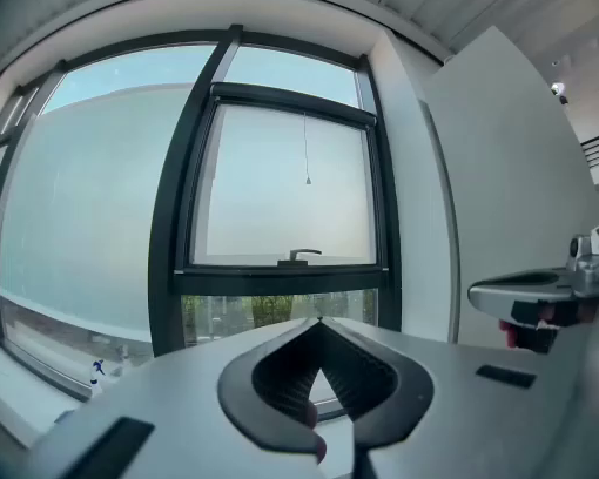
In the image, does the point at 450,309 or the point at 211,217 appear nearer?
the point at 450,309

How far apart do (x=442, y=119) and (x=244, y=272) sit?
3.011 ft

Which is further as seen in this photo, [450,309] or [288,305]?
[288,305]

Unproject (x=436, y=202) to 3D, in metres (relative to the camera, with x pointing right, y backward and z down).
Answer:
(0.494, -0.528, -0.134)

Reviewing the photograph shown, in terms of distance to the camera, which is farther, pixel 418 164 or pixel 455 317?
pixel 418 164

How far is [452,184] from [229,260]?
2.766 ft

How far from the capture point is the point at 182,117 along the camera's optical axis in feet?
1.883

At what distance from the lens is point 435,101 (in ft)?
1.516

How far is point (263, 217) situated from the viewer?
28.35 inches

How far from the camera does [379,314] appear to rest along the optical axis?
30.47 inches

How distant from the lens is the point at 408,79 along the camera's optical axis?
584 millimetres

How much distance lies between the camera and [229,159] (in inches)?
28.27

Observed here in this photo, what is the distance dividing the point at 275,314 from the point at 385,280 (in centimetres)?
50.6

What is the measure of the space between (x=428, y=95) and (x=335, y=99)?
0.583 meters

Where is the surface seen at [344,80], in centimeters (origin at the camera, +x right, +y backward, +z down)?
(29.1, -95.8, -111.7)

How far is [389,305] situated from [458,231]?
447 millimetres

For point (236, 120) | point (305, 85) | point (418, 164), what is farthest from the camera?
point (305, 85)

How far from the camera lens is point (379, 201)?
75.9 centimetres

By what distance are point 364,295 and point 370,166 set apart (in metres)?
0.651

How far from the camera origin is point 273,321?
69.5cm

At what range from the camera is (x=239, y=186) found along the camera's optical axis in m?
0.714

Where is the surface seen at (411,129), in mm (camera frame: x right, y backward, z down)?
(490, -619, -493)

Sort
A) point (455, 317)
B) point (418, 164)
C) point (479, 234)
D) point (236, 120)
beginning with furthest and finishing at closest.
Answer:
point (236, 120), point (418, 164), point (455, 317), point (479, 234)
